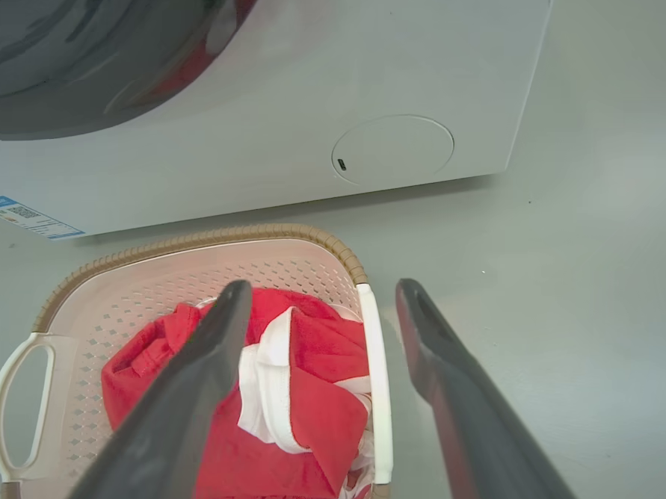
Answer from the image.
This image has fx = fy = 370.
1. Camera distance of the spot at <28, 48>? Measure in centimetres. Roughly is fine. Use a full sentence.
The spot at <28, 48> has a depth from the camera of 25 centimetres.
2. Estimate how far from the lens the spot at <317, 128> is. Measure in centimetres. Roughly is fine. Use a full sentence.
The estimated depth of the spot at <317, 128> from the camera is 35 centimetres.
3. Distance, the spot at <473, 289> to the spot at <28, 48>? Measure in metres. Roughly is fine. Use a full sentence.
The direct distance between the spot at <473, 289> and the spot at <28, 48> works out to 0.40 metres.
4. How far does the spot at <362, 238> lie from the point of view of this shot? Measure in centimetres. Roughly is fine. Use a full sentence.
The z-distance from the camera to the spot at <362, 238> is 43 centimetres.
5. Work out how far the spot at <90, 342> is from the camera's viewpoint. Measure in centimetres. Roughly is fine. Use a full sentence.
The z-distance from the camera to the spot at <90, 342> is 34 centimetres.
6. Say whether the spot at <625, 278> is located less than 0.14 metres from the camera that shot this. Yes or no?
No.
